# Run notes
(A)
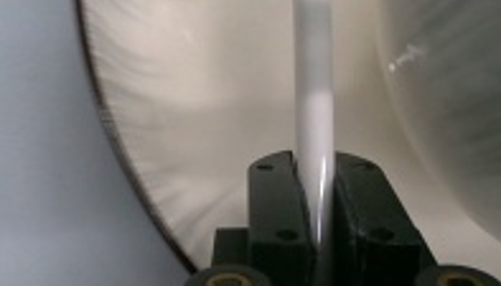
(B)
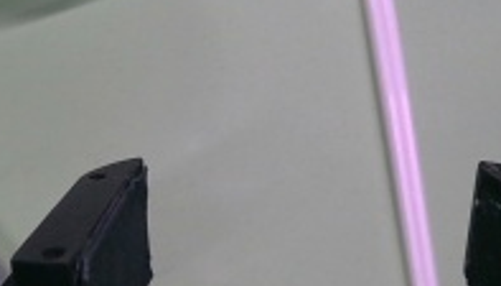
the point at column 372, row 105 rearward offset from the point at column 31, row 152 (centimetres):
6
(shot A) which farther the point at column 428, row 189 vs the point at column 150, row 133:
point at column 428, row 189
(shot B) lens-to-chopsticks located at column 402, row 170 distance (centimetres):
22
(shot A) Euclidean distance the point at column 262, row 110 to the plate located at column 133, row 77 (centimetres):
3
